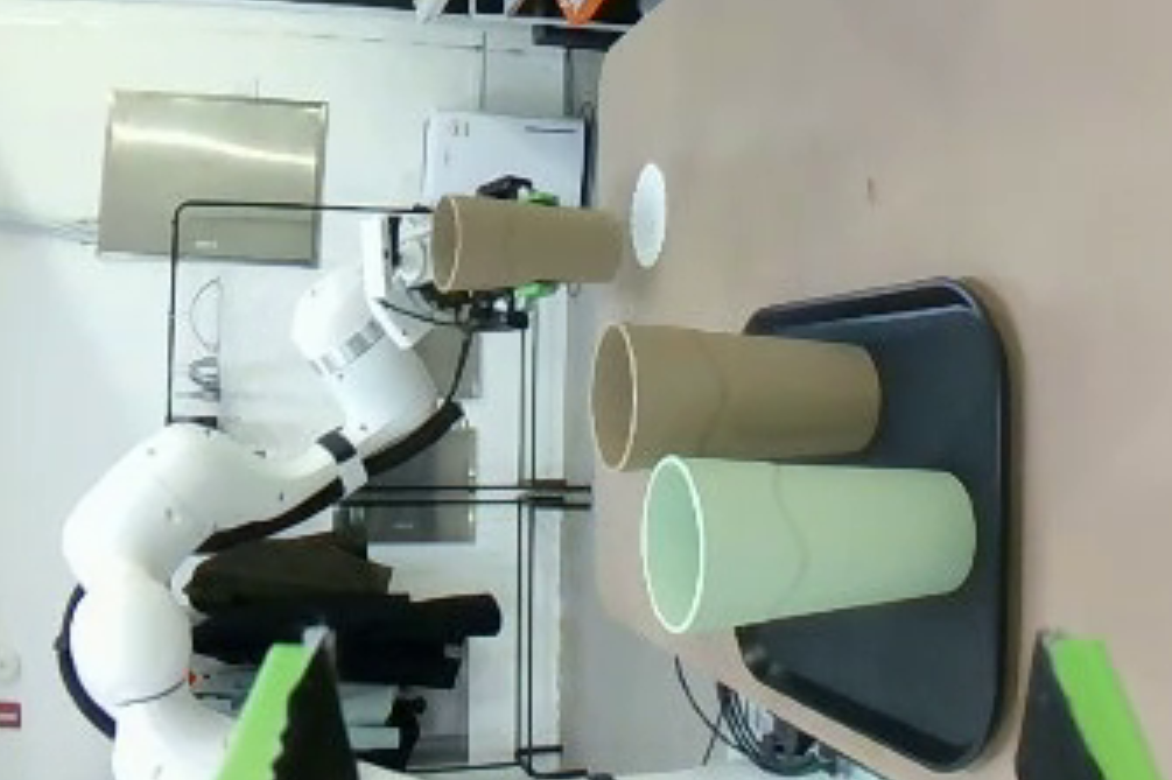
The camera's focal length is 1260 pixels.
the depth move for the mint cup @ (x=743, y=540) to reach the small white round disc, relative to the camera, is farther
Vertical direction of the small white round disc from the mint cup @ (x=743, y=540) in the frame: up
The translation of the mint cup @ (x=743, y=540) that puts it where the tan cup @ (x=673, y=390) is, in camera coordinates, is 1.1 inches to the left, 2.6 inches up and 4.0 inches forward.
